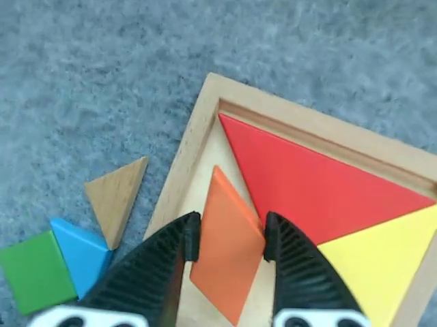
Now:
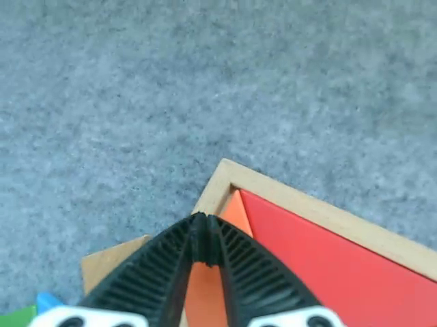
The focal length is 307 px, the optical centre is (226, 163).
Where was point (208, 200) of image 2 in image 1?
[200, 118]
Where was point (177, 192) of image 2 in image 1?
[165, 111]
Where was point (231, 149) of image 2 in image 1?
[215, 61]
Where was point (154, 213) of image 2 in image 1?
[146, 135]
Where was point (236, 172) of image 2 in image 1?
[224, 86]
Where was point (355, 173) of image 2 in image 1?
[342, 77]
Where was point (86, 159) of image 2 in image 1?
[60, 83]
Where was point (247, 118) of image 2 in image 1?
[229, 23]
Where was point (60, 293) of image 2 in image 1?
[70, 217]
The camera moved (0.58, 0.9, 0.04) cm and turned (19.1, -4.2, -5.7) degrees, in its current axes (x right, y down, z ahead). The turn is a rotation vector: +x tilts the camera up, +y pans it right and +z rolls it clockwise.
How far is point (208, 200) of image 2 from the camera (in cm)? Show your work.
Match in image 1: (200, 118)
Lens distortion: small
With the camera's turn undone = (200, 118) rotated by (-19.1, 4.2, 5.7) degrees = (222, 220)
Disparity in y = 220 − 200 = 20 px
Pixels from centre = 220 − 163 = 57 px
Depth = (focal length × move down − pixels from centre × move ahead) / disparity = (307 × 0.9 − 57 × 0.04) / 20 = (276.3 − 2.28) / 20 = 274.02 / 20 = 13.7 cm
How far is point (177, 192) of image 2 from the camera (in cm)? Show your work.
Match in image 1: (165, 111)
Lens distortion: small
With the camera's turn undone = (165, 111) rotated by (-19.1, 4.2, 5.7) degrees = (189, 210)
Disparity in y = 210 − 192 = 18 px
Pixels from centre = 210 − 163 = 47 px
Depth = (focal length × move down − pixels from centre × move ahead) / disparity = (307 × 0.9 − 47 × 0.04) / 18 = (276.3 − 1.88) / 18 = 274.42 / 18 = 15.2 cm
